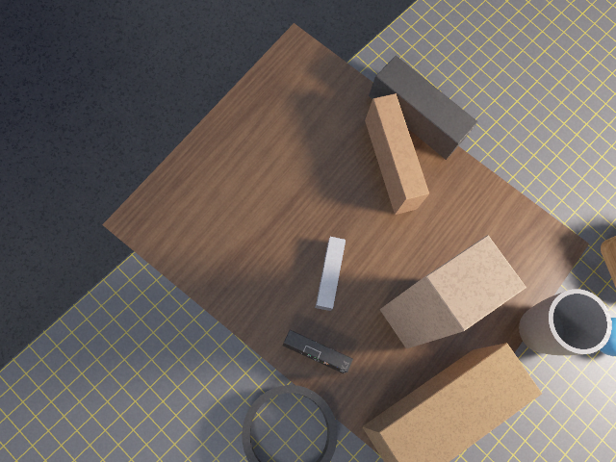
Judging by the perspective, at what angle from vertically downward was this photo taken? 15°
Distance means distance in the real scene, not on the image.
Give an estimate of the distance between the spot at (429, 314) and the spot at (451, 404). 91 mm
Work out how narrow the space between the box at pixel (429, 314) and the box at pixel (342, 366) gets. 58 mm
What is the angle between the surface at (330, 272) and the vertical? 90°
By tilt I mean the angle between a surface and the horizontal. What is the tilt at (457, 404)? 0°
